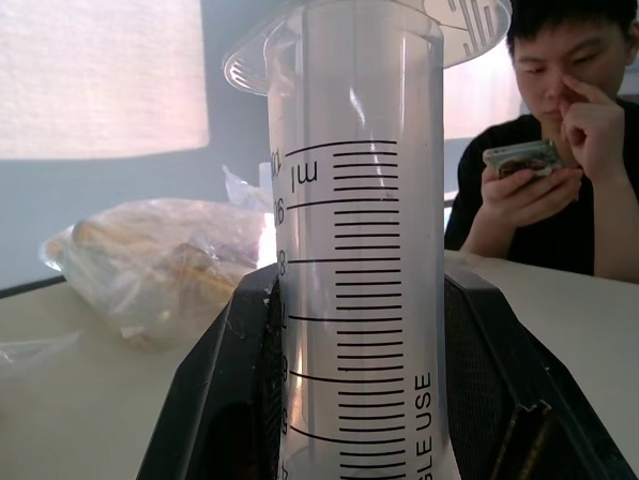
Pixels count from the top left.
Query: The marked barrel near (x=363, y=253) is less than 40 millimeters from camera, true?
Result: No.
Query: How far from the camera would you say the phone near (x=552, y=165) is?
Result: About 498 millimeters from the camera.
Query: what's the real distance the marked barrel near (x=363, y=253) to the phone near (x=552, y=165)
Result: My estimate is 506 millimeters.
